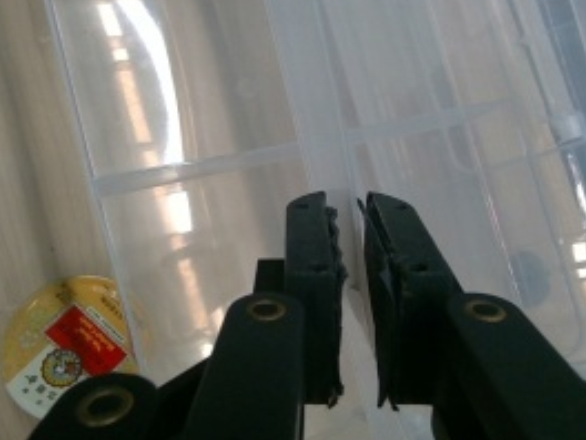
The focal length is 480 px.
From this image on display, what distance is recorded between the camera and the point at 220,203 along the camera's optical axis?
0.29 meters

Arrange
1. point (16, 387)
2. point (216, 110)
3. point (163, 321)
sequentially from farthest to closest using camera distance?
point (216, 110)
point (163, 321)
point (16, 387)

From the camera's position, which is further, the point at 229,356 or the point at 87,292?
the point at 87,292

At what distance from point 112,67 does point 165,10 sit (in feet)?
0.17

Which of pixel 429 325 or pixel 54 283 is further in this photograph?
pixel 54 283

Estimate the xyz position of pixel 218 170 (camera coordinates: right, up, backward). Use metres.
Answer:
(-0.045, 0.031, -0.293)

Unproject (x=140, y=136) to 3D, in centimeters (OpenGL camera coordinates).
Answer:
(-8.8, 4.8, -27.9)

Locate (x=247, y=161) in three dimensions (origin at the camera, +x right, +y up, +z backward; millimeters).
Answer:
(-28, 37, -300)

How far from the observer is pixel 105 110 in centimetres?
27.4

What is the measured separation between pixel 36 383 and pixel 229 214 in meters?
0.13

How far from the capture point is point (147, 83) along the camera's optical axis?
28.4cm

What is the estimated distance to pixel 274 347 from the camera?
0.208ft

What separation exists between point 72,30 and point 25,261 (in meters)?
0.13

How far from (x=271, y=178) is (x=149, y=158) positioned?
2.94 inches

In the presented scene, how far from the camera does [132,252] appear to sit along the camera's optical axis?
27.0 cm

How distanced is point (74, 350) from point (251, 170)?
0.457 ft

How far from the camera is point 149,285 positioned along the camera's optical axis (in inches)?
10.67

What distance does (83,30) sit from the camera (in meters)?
0.28

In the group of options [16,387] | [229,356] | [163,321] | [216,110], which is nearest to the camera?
[229,356]

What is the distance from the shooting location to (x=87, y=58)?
0.27 metres

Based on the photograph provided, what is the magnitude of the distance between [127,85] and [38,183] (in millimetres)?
74

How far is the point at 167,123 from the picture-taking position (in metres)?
0.28

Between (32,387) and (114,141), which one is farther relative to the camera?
(114,141)
